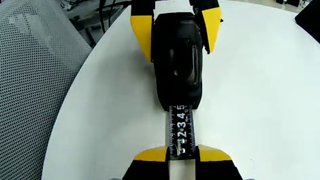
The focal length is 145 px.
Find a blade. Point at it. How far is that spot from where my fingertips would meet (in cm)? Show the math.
Where the fingertips would meet: pixel (182, 144), depth ≈ 12.5 cm
Blade: pixel (181, 127), depth ≈ 12.9 cm
Forward = object depth − fingertip depth = 12.9 − 12.5 = 0.4 cm
Right of the fingertips ≈ -0.1 cm
Down from the fingertips ≈ -1.6 cm
Distance = √(forward² + right² + down²) = √(0.4² + (-0.1)² + (-1.6)²) = 1.7 cm
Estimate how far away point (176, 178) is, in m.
0.10
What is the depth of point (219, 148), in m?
0.12
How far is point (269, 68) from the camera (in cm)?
19.5
